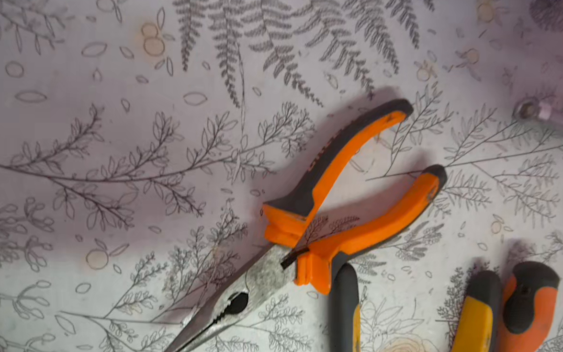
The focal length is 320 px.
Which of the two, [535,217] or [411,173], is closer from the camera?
[411,173]

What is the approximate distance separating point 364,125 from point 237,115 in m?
0.062

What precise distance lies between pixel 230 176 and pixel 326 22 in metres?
0.088

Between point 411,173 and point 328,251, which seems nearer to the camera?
point 328,251

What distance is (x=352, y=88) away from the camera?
0.563ft

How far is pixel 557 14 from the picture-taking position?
0.201 m

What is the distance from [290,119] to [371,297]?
0.340ft

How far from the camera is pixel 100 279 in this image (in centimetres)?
14.6

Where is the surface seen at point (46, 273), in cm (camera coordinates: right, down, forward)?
(-10.4, 4.1, 14.1)

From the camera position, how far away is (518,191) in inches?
7.91

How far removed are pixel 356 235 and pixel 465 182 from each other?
3.33 inches

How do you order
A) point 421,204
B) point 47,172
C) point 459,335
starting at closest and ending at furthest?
point 47,172 < point 421,204 < point 459,335

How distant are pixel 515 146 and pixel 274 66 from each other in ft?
0.514

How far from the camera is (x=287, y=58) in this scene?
0.534ft

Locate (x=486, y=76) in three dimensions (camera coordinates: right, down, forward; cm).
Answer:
(12.1, -5.4, 19.1)

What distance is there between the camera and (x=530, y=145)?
20.1 cm

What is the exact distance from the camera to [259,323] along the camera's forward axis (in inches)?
6.49

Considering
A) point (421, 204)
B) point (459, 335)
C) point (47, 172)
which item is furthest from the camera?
point (459, 335)

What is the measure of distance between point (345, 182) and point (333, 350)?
0.083 metres

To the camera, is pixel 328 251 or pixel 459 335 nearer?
pixel 328 251

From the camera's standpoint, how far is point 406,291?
186 millimetres

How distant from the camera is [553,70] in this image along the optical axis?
202 millimetres

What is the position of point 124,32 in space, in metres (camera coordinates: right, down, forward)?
(-0.069, -0.059, 0.145)
